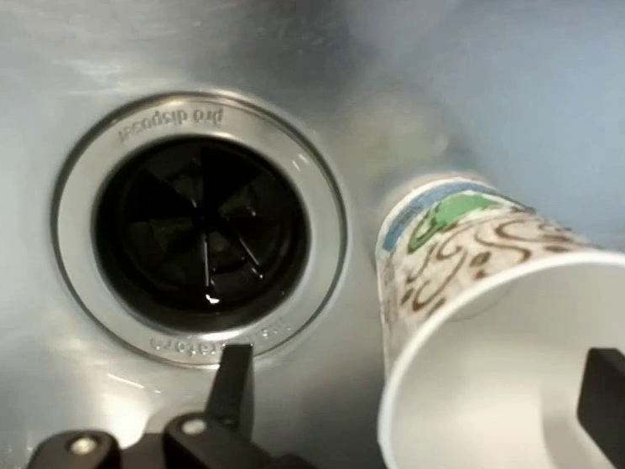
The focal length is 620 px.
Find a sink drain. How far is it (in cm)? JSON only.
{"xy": [200, 219], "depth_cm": 27.8}
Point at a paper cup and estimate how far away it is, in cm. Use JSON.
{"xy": [495, 429], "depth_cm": 20.3}
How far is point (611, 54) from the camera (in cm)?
22.7
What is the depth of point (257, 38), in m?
0.215
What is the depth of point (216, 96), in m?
0.224
